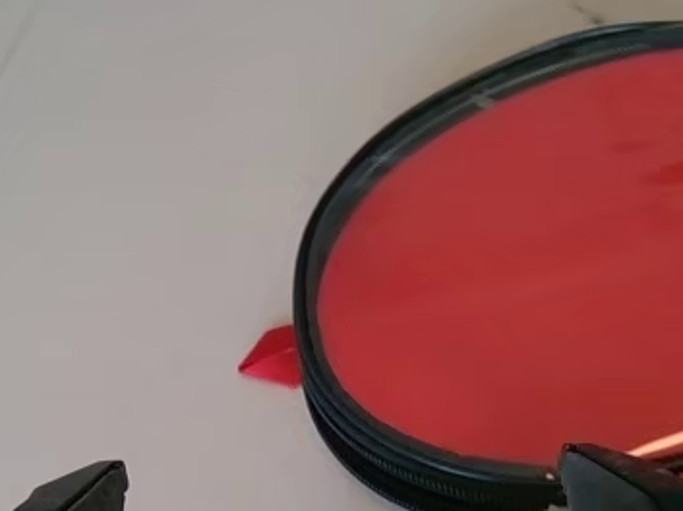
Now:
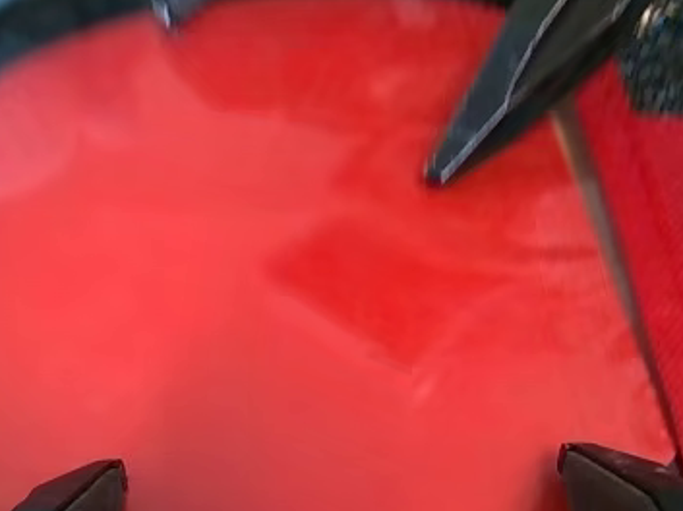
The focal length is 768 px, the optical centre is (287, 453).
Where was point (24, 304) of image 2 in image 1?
[418, 357]
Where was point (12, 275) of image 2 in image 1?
[408, 342]
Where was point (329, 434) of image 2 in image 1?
[616, 400]
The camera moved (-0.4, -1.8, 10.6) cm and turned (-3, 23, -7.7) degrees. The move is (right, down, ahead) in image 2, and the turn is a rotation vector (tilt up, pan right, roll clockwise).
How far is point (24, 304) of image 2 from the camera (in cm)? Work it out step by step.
Match in image 1: (418, 357)
Lens distortion: small
With the camera's turn undone = (418, 357) rotated by (3, -23, 7.7) degrees = (121, 312)
Disparity in x = 121 − 24 = 97 px
Pixels from centre = 121 − 287 = -166 px
Depth = (focal length × move right − pixels from centre × move ahead) ÷ disparity = (768 × (-0.4) − (-166) × 10.6) ÷ 97 = (-307.2 − (-1759.6)) ÷ 97 = 1452.4 ÷ 97 = 15.0 cm
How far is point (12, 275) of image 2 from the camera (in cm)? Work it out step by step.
Match in image 1: (408, 342)
Lens distortion: small
With the camera's turn undone = (408, 342) rotated by (3, -23, 7.7) degrees = (113, 295)
Disparity in x = 113 − 12 = 101 px
Pixels from centre = 113 − 287 = -174 px
Depth = (focal length × move right − pixels from centre × move ahead) ÷ disparity = (768 × (-0.4) − (-174) × 10.6) ÷ 101 = (-307.2 − (-1844.4)) ÷ 101 = 1537.2 ÷ 101 = 15.2 cm
